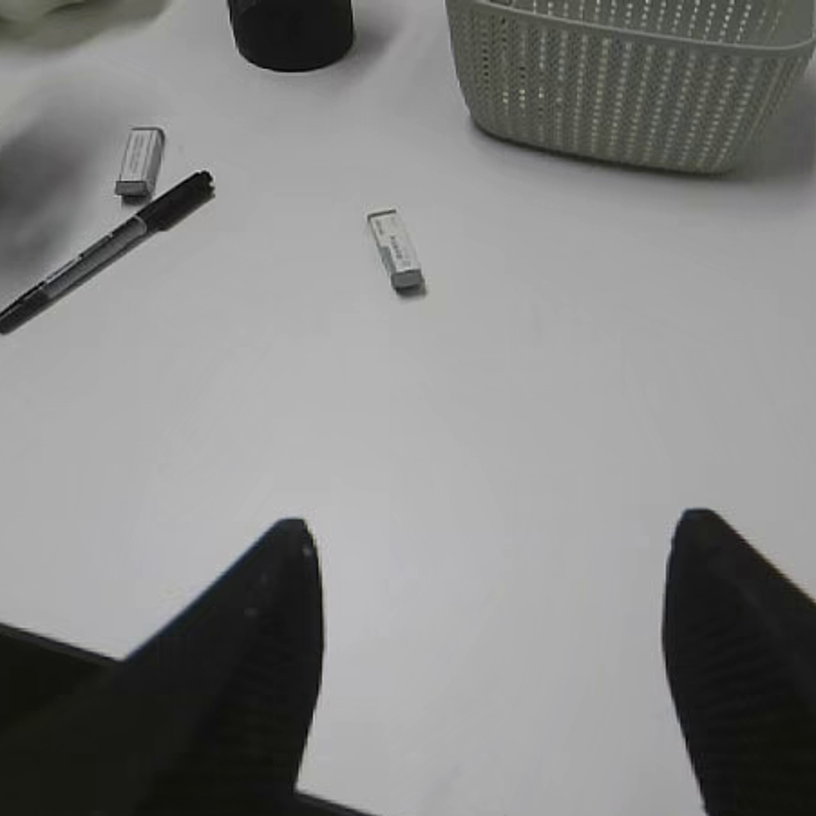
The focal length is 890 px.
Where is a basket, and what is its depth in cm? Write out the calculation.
Position in the image: (639, 82)
Endpoints: (462, 86), (789, 86)
Apparent size = 789 - 462 = 327 px
Real size ~ 17.9 cm
Distance = focal length * real size / apparent size = 890 * 17.9 / 327 = 48.7 cm
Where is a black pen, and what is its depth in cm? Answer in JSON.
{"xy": [181, 199], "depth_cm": 47.9}
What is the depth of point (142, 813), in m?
0.062
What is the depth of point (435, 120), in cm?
54.5
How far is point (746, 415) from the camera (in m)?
0.420
